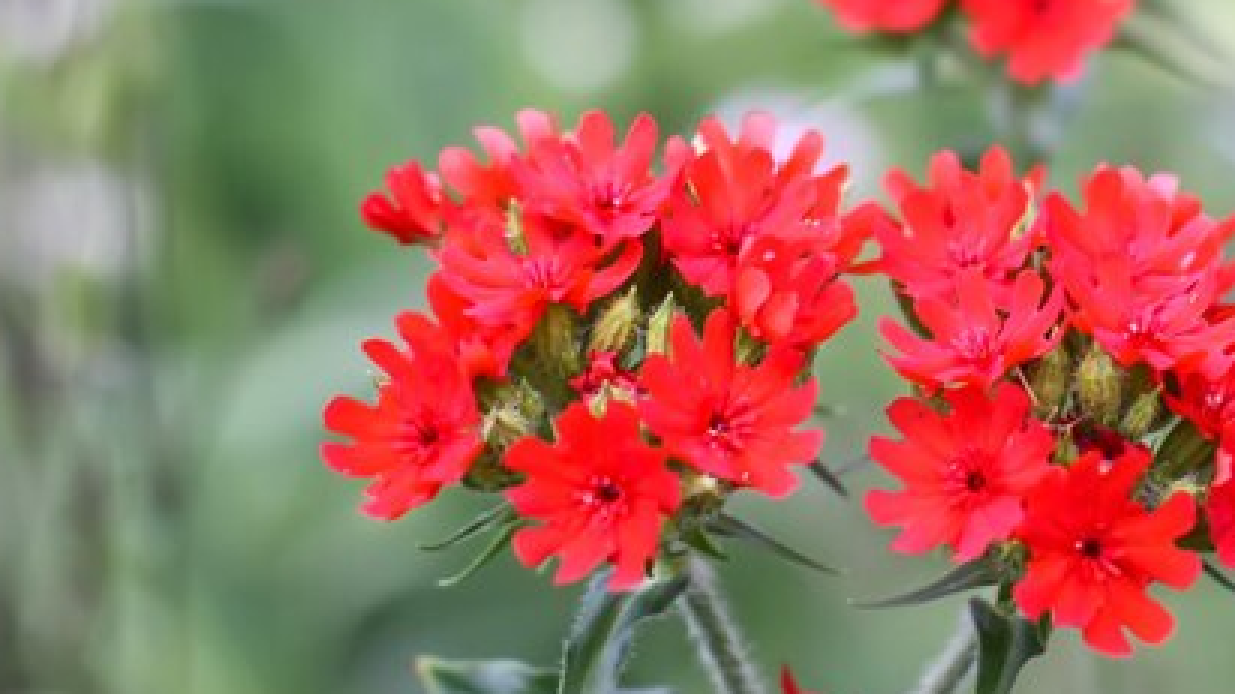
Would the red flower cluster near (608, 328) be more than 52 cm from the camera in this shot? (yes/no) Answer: no
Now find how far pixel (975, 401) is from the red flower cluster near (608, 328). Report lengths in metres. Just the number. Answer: 0.037
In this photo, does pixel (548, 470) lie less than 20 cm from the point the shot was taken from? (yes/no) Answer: no
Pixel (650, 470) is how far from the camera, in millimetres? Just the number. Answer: 350
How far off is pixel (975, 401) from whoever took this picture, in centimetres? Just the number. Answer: 35.5
